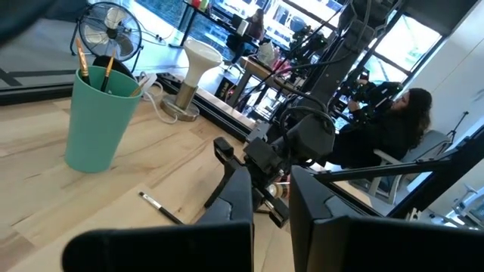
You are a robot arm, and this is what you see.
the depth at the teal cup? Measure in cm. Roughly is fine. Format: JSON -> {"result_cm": 29}
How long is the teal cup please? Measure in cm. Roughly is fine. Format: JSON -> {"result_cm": 14}
